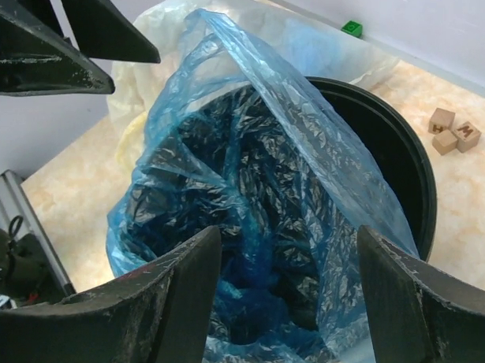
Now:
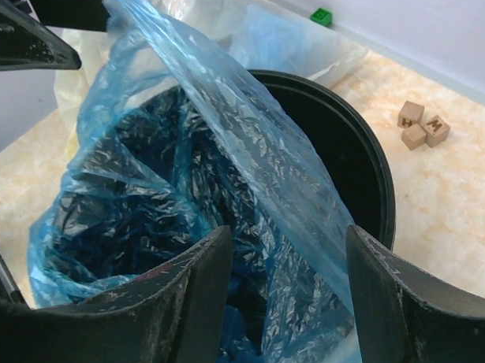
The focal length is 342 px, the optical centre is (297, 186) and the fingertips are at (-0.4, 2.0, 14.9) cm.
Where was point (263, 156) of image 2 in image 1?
[323, 147]
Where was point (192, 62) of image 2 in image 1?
[263, 67]
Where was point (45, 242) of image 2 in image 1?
[120, 228]
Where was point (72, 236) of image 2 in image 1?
[142, 223]
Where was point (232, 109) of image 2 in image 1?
[296, 107]
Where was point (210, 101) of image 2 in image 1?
[278, 100]
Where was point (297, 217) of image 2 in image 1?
[354, 200]
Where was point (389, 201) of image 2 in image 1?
[431, 194]
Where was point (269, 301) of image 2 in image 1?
[321, 281]
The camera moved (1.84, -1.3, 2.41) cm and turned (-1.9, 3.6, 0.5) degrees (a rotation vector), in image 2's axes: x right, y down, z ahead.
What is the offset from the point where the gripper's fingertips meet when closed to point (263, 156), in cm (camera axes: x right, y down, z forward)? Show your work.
Same point in image 1: (323, 147)
Lens distortion: small
Corrected for the turn = (323, 147) rotated by (1.9, -3.6, -0.5) degrees = (301, 135)
Shift in x = 301 - 263 = 38 px
Pixels from centre = 301 - 297 = 4 px
Depth = (focal length * move right - pixels from centre * move ahead) / shift = (342 * 1.84 - 4 * 2.41) / 38 = (629.28 - 9.64) / 38 = 619.64 / 38 = 16.3 cm
Right of the camera = (x - centre x) * depth / focal length = (263 - 297) * 16.3 / 342 = -1.6 cm
Down from the camera = (y - centre y) * depth / focal length = (156 - 186) * 16.3 / 342 = -1.4 cm
From the fingertips = (right, down, depth) - fingertips = (-1.6, -1.4, 16.3) - (-0.4, 2.0, 14.9) = (-1.2, -3.4, 1.4) cm
Would closing now pinch that exact spot? no
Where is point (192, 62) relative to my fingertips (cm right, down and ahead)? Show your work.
Same point in image 1: (263, 67)
Lens distortion: small
Corrected for the turn = (263, 67) rotated by (1.9, -3.6, -0.5) degrees = (239, 53)
Shift in x = 239 - 192 = 47 px
Pixels from centre = 239 - 297 = -58 px
Depth = (focal length * move right - pixels from centre * move ahead) / shift = (342 * 1.84 - (-58) * 2.41) / 47 = (629.28 - (-139.78)) / 47 = 769.06 / 47 = 16.4 cm
Right of the camera = (x - centre x) * depth / focal length = (192 - 297) * 16.4 / 342 = -5.0 cm
Down from the camera = (y - centre y) * depth / focal length = (62 - 186) * 16.4 / 342 = -5.9 cm
From the fingertips = (right, down, depth) - fingertips = (-5.0, -5.9, 16.4) - (-0.4, 2.0, 14.9) = (-4.6, -7.9, 1.5) cm
Would closing now pinch that exact spot? no
